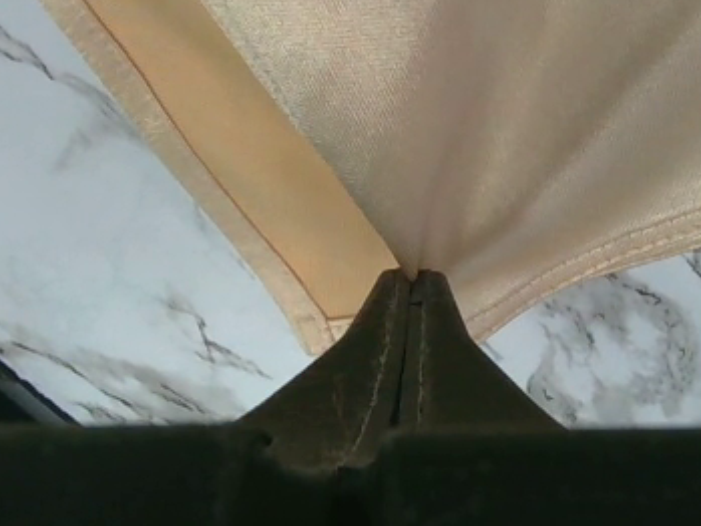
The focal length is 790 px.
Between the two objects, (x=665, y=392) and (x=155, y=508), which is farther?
(x=665, y=392)

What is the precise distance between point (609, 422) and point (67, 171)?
0.495 ft

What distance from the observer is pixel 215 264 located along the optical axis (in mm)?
196

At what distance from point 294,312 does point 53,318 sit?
0.067m

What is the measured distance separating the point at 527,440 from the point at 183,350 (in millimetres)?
193

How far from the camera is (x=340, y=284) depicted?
190 mm

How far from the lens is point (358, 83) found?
14.5 cm

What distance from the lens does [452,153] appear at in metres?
0.149

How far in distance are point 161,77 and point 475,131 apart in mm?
64

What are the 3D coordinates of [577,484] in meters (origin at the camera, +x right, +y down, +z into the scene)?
(0.009, 0.009, 0.032)

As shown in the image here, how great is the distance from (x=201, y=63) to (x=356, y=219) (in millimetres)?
46

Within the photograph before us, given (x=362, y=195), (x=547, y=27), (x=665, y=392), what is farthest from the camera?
(x=665, y=392)

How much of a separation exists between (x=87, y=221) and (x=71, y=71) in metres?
0.041

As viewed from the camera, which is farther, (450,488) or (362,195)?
(362,195)

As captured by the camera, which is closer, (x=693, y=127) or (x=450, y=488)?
(x=450, y=488)

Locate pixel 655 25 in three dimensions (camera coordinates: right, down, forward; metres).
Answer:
(0.054, -0.042, 0.132)

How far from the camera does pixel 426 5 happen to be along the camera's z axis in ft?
0.443

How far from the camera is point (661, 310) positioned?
7.18 inches

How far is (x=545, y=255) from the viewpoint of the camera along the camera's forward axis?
0.163 m

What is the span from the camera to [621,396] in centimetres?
20.5

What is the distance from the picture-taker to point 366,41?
0.462 ft

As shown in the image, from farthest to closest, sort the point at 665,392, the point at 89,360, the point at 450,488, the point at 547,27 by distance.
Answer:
1. the point at 89,360
2. the point at 665,392
3. the point at 547,27
4. the point at 450,488

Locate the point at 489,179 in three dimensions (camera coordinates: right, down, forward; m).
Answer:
(0.027, -0.016, 0.150)
